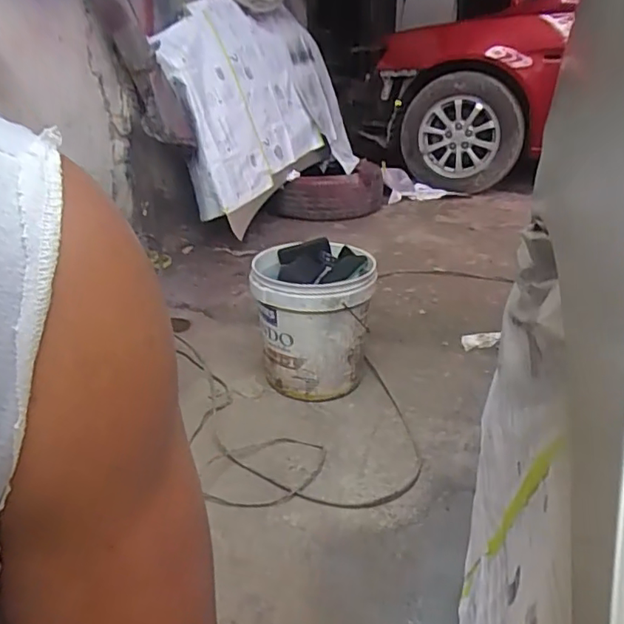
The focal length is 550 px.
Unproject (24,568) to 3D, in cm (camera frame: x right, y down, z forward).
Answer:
(-10.8, 9.6, 20.7)

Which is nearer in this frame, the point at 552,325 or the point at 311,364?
the point at 552,325

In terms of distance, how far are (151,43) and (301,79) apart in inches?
32.00

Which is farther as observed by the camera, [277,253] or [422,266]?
[422,266]

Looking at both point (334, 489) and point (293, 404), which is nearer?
point (334, 489)

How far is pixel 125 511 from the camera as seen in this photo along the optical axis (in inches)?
8.73

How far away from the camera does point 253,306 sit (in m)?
1.758

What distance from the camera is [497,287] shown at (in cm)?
195.6

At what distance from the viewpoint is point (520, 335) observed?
0.618m

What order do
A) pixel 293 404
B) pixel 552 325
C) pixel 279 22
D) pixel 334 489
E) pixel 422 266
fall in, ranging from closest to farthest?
pixel 552 325 → pixel 334 489 → pixel 293 404 → pixel 422 266 → pixel 279 22

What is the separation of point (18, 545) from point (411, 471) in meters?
1.036

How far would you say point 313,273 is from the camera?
140.8cm

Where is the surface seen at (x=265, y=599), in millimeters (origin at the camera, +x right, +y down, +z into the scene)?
(-76, 465, 896)

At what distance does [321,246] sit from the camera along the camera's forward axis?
1396 millimetres

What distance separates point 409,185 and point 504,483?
2.392 metres

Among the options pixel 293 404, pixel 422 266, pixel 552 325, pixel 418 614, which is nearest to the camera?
pixel 552 325

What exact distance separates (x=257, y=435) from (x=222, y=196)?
1149 mm

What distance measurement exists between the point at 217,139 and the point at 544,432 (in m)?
1.897

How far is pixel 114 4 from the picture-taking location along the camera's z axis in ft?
5.480

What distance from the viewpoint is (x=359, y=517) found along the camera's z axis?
3.415 ft

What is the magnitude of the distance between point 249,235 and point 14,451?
226.8 centimetres

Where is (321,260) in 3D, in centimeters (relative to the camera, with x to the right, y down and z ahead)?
(2.3, -13.0, 140.2)

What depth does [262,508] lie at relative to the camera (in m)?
1.056
